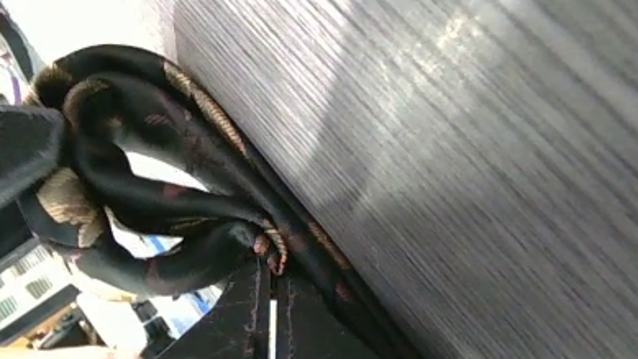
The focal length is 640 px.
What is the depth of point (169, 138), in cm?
14.7
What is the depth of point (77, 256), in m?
0.136
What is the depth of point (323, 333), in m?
0.096
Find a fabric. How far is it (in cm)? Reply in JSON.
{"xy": [127, 99], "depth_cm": 14.8}
